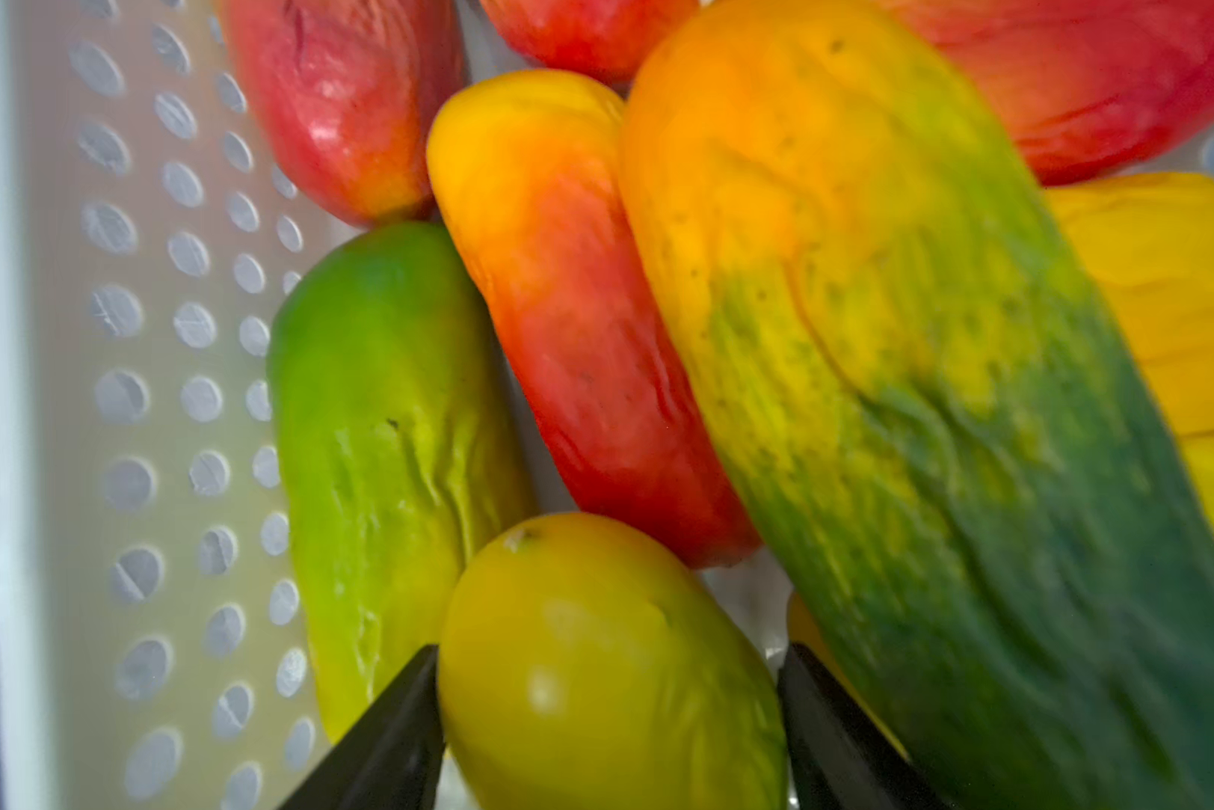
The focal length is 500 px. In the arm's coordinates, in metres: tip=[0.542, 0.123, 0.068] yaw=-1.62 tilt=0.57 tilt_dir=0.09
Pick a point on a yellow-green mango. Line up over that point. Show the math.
Yellow-green mango: pixel (594, 722)
Where the gripper would land: (619, 672)
Gap right in the picture ≈ -0.001 m
Gap up in the picture ≈ 0.005 m, ignoring height (the point only appears below the landing spot because of the viewpoint)
Picture right, in the arm's axes = (cos(yaw), sin(yaw)) = (cos(-1.62), sin(-1.62)) = (-0.049, -0.999)
Picture up, in the arm's axes = (-sin(yaw), cos(yaw)) = (0.999, -0.049)
Move = gap right × picture right + gap up × picture up = -0.001 × (-0.049, -0.999) + 0.005 × (0.999, -0.049) = (0.005, 0.001) m
Target = tip + move = (0.542, 0.123) + (0.005, 0.001) = (0.547, 0.124) m
Distance to move = √(0.005² + 0.001²) = 0.005 m
Lined up to begin with (within 0.02 m)? 0.005 < 0.02, so yes
